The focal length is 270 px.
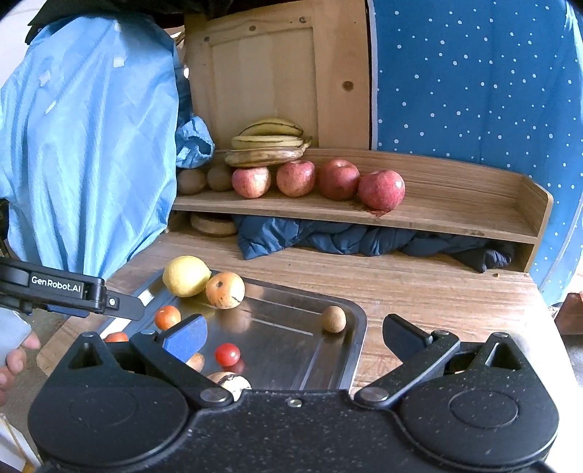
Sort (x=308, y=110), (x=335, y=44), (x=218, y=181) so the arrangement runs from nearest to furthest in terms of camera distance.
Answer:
(x=335, y=44)
(x=308, y=110)
(x=218, y=181)

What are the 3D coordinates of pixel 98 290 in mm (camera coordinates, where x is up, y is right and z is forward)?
(-26, -126, 142)

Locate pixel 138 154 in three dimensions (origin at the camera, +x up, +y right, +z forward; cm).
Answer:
(17.0, -27.6, 40.7)

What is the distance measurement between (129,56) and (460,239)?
0.621 metres

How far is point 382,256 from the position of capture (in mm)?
401

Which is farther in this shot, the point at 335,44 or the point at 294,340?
the point at 335,44

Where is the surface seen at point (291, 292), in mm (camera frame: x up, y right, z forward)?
(-51, -3, 327)

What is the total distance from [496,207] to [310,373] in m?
0.404

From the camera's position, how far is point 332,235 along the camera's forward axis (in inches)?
16.45

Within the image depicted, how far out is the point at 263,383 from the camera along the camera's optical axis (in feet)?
0.785

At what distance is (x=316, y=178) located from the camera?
0.424 meters

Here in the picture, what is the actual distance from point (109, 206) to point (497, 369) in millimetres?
505

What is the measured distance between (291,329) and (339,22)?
457mm

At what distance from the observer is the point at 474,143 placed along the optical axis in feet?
1.170

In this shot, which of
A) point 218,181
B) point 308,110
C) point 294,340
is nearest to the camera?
point 294,340

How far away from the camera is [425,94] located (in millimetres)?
336

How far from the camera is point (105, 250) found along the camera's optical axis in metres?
0.384

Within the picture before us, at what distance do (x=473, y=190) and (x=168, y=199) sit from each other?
1.763 ft

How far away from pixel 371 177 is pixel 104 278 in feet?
1.478

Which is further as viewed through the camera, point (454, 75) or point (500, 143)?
point (500, 143)

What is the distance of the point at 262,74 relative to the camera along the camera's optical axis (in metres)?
0.407

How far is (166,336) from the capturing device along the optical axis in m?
0.088

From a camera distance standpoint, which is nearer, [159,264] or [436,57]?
[436,57]
